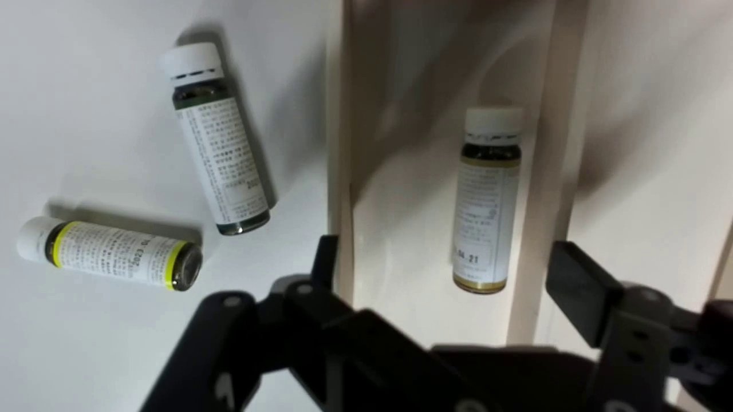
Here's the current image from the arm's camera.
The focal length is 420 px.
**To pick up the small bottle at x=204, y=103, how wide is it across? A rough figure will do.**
2 centimetres

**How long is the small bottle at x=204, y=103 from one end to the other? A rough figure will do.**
8 centimetres

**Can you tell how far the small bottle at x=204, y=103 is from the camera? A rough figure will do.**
16 centimetres

